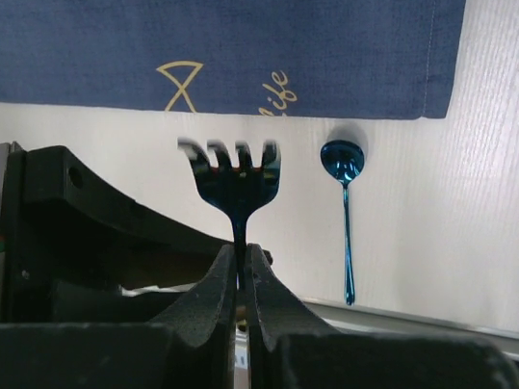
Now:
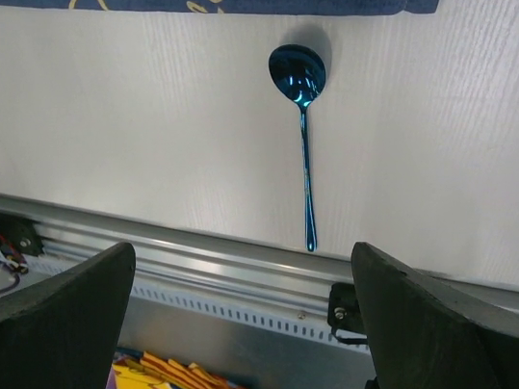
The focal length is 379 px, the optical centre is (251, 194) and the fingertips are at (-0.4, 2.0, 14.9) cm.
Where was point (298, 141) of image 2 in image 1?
[341, 211]
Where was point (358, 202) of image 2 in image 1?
[390, 260]
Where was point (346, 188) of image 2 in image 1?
[380, 248]
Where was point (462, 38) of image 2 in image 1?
[466, 135]
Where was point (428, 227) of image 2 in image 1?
[450, 282]
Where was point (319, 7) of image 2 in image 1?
[359, 113]
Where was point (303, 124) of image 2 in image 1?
[345, 198]
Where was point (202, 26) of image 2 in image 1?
[270, 125]
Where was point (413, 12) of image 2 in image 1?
[429, 117]
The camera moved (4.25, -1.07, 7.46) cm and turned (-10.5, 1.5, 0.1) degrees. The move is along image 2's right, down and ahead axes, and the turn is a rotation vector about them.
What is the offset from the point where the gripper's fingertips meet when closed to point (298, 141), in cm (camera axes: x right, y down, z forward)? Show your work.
Match in image 1: (341, 211)
Lens distortion: small
With the camera's turn undone = (341, 211) rotated by (10.5, -1.5, -0.1) degrees = (331, 141)
Parallax in x = 331 - 298 = 33 px
Pixels from centre = 331 - 251 = 80 px
Depth = (focal length * move right - pixels from centre * move ahead) / parallax = (379 * 4.25 - 80 * 7.46) / 33 = (1610.75 - 596.8) / 33 = 1013.95 / 33 = 30.7 cm
Right of the camera = (x - centre x) * depth / focal length = (298 - 251) * 30.7 / 379 = 3.8 cm
Down from the camera = (y - centre y) * depth / focal length = (141 - 194) * 30.7 / 379 = -4.3 cm
From the fingertips = (right, down, depth) - fingertips = (3.8, -4.3, 30.7) - (-0.4, 2.0, 14.9) = (4.2, -6.3, 15.8) cm
Is that point where the fingertips would close? no
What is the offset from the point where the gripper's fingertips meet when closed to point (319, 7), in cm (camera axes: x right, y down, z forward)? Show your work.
Match in image 1: (359, 113)
Lens distortion: small
With the camera's turn undone = (359, 113) rotated by (10.5, -1.5, -0.1) degrees = (354, 37)
Parallax in x = 354 - 319 = 35 px
Pixels from centre = 354 - 251 = 103 px
Depth = (focal length * move right - pixels from centre * move ahead) / parallax = (379 * 4.25 - 103 * 7.46) / 35 = (1610.75 - 768.38) / 35 = 842.37 / 35 = 24.1 cm
Right of the camera: about 4.4 cm
Down from the camera: about -12.1 cm
From the fingertips = (right, down, depth) - fingertips = (4.4, -12.1, 24.1) - (-0.4, 2.0, 14.9) = (4.8, -14.1, 9.2) cm
Is that point where the fingertips would close? no
